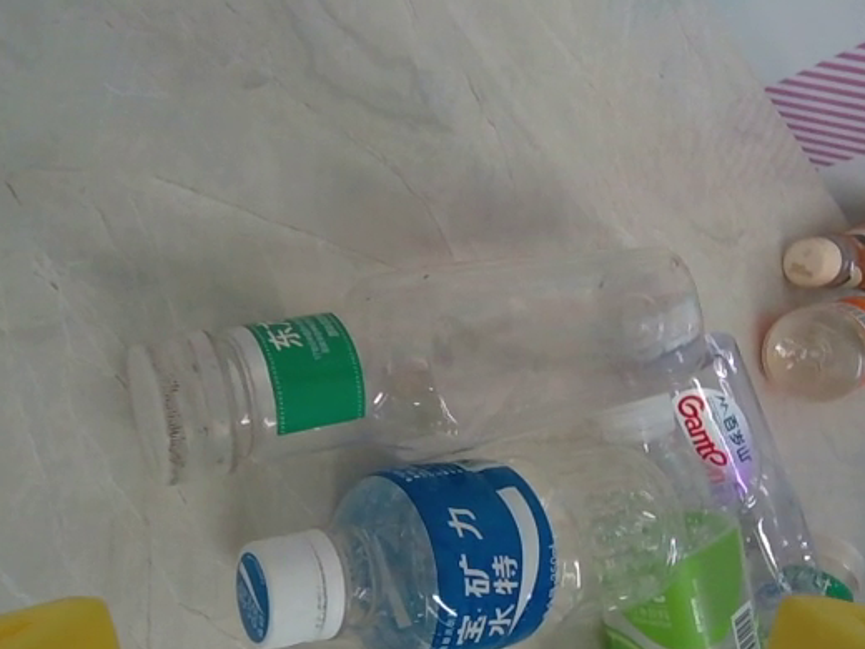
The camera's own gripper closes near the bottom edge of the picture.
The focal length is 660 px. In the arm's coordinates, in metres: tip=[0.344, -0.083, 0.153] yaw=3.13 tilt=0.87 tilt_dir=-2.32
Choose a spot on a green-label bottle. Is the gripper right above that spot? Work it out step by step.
Green-label bottle: at (413, 366)
Where the gripper would land: (160, 554)
Gap right in the picture ≈ 0.052 m
Gap up in the picture ≈ 0.055 m
Picture right, in the arm's axes = (cos(yaw), sin(yaw)) = (cos(3.13), sin(3.13)) = (-1.000, 0.012)
Picture up, in the arm's axes = (-sin(yaw), cos(yaw)) = (-0.012, -1.000)
Move = gap right * picture right + gap up * picture up = 0.052 * (-1.000, 0.012) + 0.055 * (-0.012, -1.000) = (-0.053, -0.054) m
Goal = tip + move = (0.344, -0.083) + (-0.053, -0.054) = (0.291, -0.137) m
Length of the move = sqrt((-0.053)^2 + (-0.054)^2) = 0.076 m
Lined up (within 0.02 m)? 0.076 >= 0.02, so no
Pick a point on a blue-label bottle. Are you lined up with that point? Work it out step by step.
Blue-label bottle: at (448, 574)
Where the gripper would land: (160, 554)
Gap right in the picture ≈ 0.059 m
Gap up in the picture ≈ -0.004 m
Picture right, in the arm's axes = (cos(yaw), sin(yaw)) = (cos(3.13), sin(3.13)) = (-1.000, 0.012)
Picture up, in the arm's axes = (-sin(yaw), cos(yaw)) = (-0.012, -1.000)
Move = gap right * picture right + gap up * picture up = 0.059 * (-1.000, 0.012) + (-0.004) * (-0.012, -1.000) = (-0.059, 0.005) m
Goal = tip + move = (0.344, -0.083) + (-0.059, 0.005) = (0.285, -0.078) m
Length of the move = sqrt((-0.059)^2 + 0.005^2) = 0.059 m
Lined up (within 0.02 m)? 0.059 >= 0.02, so no
